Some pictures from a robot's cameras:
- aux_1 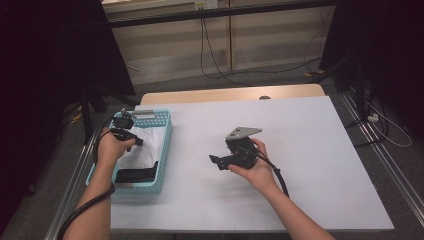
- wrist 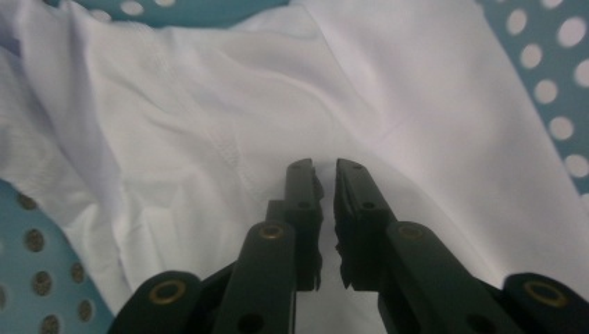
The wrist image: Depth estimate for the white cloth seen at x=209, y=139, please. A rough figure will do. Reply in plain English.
Depth: 14 cm.
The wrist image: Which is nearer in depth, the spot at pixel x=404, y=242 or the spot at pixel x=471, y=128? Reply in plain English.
The spot at pixel x=404, y=242, it seems.
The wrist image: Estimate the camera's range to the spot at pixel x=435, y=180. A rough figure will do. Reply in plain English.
Somewhere near 14 cm.
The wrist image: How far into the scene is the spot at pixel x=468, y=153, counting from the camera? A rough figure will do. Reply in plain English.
Close to 14 cm.
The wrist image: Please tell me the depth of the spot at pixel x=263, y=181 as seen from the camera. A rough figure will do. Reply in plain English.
It's about 13 cm away.
